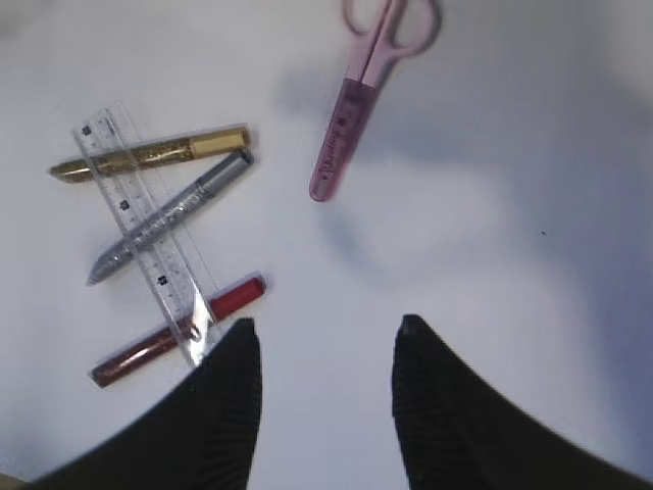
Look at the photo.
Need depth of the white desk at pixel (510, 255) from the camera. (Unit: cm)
26.6 centimeters.
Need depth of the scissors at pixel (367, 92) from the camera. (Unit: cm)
27.2 centimeters.
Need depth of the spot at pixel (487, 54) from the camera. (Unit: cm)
26.1 centimeters.
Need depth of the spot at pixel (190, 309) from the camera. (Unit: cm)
31.1 centimeters.
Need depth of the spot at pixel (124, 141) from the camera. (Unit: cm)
31.1 centimeters.
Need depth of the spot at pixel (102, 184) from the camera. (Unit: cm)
31.3 centimeters.
